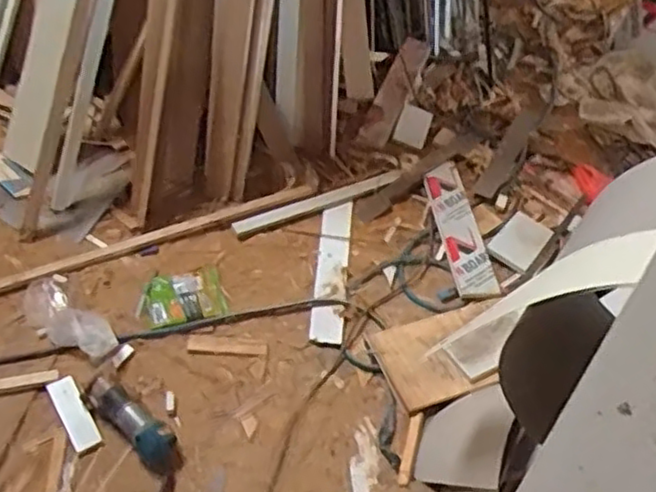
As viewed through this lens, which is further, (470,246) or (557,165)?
(557,165)

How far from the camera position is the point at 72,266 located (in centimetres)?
175.8

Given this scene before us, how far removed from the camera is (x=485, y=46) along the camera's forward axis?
2560 mm

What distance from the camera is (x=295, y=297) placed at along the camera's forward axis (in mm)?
1812

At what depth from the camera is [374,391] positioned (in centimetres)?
167.1

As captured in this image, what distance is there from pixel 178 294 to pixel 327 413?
48.3 cm

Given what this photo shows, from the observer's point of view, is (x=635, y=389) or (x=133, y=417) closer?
(x=635, y=389)

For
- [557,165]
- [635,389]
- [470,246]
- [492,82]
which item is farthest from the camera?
[492,82]

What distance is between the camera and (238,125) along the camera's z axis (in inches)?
81.76

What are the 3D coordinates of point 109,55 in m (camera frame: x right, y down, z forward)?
(-0.632, -0.551, 2.052)

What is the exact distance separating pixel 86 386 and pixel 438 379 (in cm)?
79.7

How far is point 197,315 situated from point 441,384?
0.620 metres

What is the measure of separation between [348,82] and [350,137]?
228mm

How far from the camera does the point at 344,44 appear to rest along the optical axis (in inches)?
85.51

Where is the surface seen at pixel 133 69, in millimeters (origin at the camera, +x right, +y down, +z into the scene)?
(-569, -516, 2073)

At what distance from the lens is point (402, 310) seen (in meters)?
1.830

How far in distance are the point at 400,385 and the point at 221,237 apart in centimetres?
61.5

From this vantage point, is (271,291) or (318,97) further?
(318,97)

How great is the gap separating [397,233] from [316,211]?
0.762 feet

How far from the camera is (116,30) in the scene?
2.087 m

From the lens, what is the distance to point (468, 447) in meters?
1.460

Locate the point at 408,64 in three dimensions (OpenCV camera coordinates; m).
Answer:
(0.284, -0.641, 2.495)

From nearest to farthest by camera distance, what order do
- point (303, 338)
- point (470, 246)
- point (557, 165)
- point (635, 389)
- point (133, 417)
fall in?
point (635, 389) → point (133, 417) → point (303, 338) → point (470, 246) → point (557, 165)
